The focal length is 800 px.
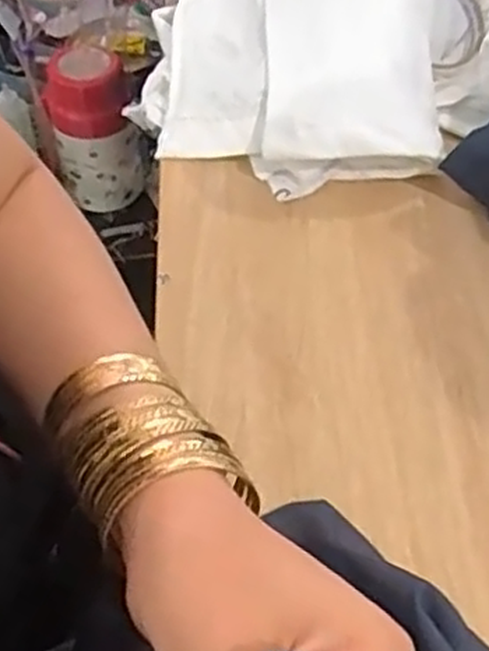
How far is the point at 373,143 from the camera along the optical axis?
1.744 feet

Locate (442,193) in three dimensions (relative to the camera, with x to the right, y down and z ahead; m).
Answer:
(0.145, -0.096, 0.574)

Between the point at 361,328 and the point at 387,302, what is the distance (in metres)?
0.03

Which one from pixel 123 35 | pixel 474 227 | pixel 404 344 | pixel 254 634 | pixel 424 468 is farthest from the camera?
pixel 123 35

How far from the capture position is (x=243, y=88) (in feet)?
1.85

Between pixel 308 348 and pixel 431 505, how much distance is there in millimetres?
121

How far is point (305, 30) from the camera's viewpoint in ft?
1.85

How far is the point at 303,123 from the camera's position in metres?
0.54

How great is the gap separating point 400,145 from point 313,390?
18.2 cm

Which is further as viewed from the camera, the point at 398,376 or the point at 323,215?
the point at 323,215

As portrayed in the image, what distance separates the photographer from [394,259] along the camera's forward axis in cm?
54.4

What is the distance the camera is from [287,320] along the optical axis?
0.52 m

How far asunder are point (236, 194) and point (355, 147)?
0.319 ft

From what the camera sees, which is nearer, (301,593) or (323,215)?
(301,593)

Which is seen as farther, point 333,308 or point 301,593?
point 333,308

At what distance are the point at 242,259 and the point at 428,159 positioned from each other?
0.483 feet

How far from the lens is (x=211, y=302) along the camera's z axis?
52.1 cm

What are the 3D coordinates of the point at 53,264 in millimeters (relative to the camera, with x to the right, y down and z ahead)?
(-80, -26, 344)

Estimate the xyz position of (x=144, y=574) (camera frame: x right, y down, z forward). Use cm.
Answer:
(-2.7, 6.9, 23.5)

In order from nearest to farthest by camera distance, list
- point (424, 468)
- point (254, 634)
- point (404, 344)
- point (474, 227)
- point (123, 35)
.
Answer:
1. point (254, 634)
2. point (424, 468)
3. point (404, 344)
4. point (474, 227)
5. point (123, 35)

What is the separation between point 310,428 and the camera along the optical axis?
1.529 ft

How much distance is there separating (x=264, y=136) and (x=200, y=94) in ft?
0.22

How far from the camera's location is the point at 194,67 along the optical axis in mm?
587
